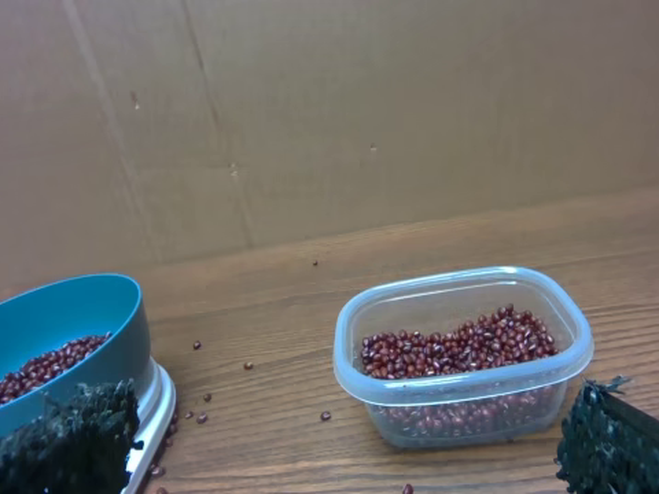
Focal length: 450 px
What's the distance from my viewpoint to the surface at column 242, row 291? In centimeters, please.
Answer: 54.4 centimeters
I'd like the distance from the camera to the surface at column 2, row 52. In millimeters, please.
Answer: 565 millimeters
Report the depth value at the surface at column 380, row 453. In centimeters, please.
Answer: 29.8 centimeters
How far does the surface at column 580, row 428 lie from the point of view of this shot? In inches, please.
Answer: 3.5 inches
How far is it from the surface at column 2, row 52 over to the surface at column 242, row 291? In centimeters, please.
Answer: 41.7 centimeters
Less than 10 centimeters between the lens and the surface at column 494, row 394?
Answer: nope
